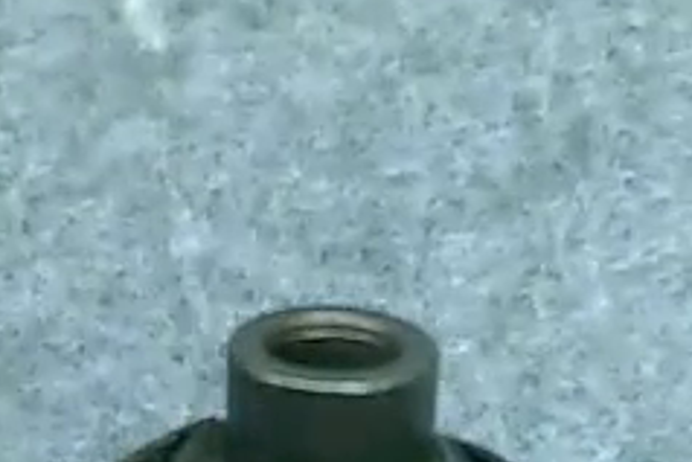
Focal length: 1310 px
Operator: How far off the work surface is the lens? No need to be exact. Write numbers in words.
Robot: seventeen centimetres
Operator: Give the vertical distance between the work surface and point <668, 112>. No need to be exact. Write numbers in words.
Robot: zero centimetres
